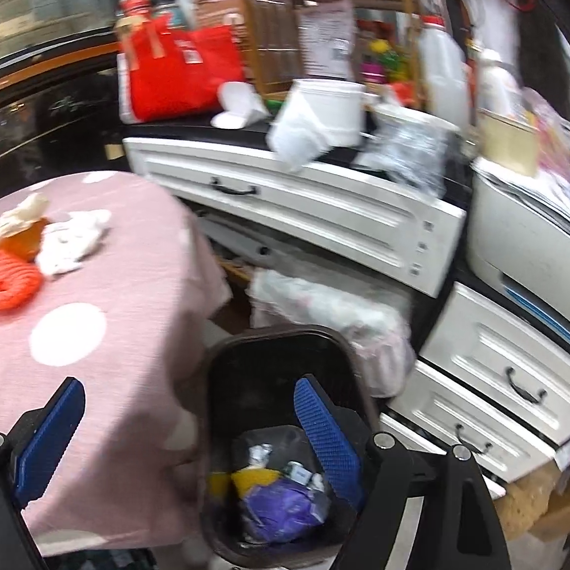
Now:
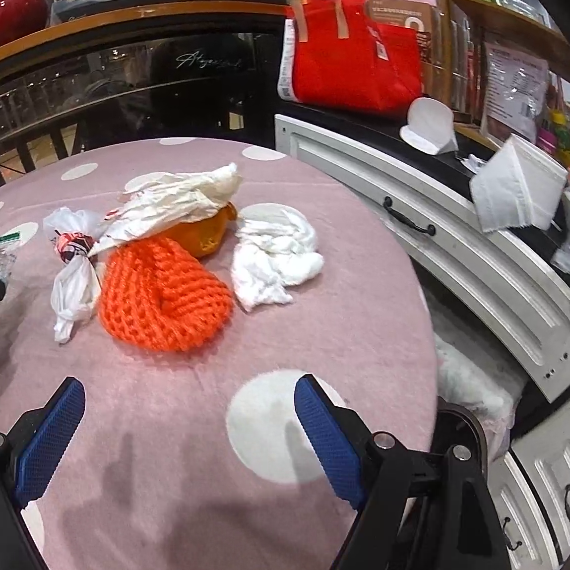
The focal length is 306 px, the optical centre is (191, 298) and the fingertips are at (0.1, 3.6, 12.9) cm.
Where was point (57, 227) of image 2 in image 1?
out of view
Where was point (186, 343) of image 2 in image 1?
[6, 301]
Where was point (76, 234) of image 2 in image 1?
out of view
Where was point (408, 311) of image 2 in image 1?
[165, 248]
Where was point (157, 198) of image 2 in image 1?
out of view
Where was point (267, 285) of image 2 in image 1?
[60, 261]
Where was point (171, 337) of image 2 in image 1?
out of view
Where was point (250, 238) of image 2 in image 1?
[49, 235]
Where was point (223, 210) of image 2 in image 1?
[38, 223]
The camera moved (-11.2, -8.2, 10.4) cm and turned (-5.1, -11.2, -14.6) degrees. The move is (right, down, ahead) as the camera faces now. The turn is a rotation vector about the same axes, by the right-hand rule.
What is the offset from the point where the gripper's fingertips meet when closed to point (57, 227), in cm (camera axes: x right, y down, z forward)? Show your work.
Same point in image 1: out of view, so can't triangulate
Depth ≈ 26.8 cm
Right of the camera ≈ -12.8 cm
Down from the camera ≈ -6.8 cm
Offset = (right, down, depth) - fingertips = (-12.8, -6.8, 26.8) - (0.1, 3.6, 12.9) = (-12.9, -10.4, 13.9) cm
Between the fingers? no
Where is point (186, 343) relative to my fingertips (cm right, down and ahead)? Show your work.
Same point in image 1: (6, 301)
Lens distortion: too large to triangulate
Depth ≈ 16.9 cm
Right of the camera = (x - centre x) × depth / focal length = (186 - 191) × 16.9 / 306 = -0.3 cm
Down from the camera = (y - centre y) × depth / focal length = (343 - 298) × 16.9 / 306 = 2.5 cm
Offset = (right, down, depth) - fingertips = (-0.3, 2.5, 16.9) - (0.1, 3.6, 12.9) = (-0.4, -1.1, 4.0) cm
Between the fingers? no
